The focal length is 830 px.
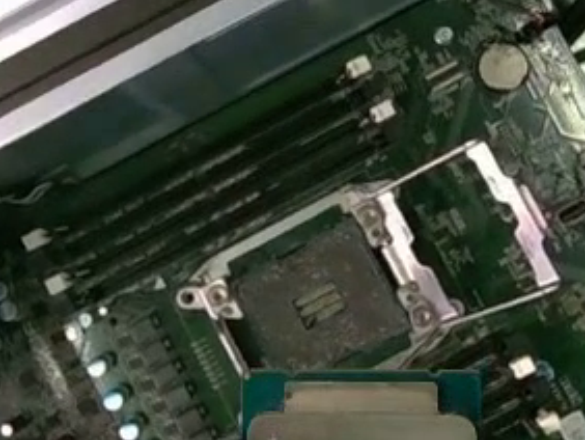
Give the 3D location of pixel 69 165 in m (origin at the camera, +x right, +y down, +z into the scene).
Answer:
(-0.090, -0.023, 0.336)

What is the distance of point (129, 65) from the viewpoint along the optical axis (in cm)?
19.7

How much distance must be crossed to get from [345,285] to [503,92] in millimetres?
104

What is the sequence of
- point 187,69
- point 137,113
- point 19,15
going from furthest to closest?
point 19,15, point 137,113, point 187,69

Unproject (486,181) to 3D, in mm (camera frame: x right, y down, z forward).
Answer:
(80, -16, 340)

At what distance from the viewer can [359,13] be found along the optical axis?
31.4 centimetres

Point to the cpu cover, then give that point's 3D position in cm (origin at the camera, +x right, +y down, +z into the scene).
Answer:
(486, 218), at (8.1, -0.1, 34.1)

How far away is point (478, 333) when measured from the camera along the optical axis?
341 millimetres

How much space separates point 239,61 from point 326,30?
0.043 m

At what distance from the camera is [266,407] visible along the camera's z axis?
0.158 metres

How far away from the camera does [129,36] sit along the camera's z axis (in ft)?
0.645

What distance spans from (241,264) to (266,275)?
11 mm

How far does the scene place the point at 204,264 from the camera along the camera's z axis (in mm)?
345

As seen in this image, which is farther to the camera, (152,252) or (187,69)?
(152,252)

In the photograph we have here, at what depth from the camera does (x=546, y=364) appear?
13.26 inches

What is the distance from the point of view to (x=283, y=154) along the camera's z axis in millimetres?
342

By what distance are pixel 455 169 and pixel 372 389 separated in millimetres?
195

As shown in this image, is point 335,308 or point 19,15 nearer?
point 335,308
